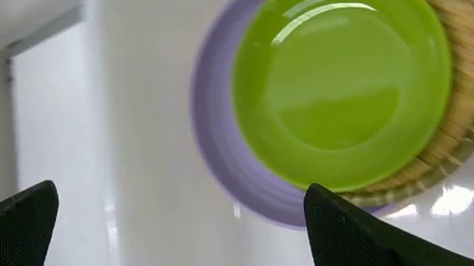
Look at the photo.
Taking the round lime green plate seen at (343, 77) as the fixed target, in which direction, right or left, must the tan woven plate seen at (462, 0) travel within the frame?

Left.

Which direction on screen, down or up, brings the round lime green plate seen at (343, 77) to the tan woven plate seen at (462, 0)?

Up.

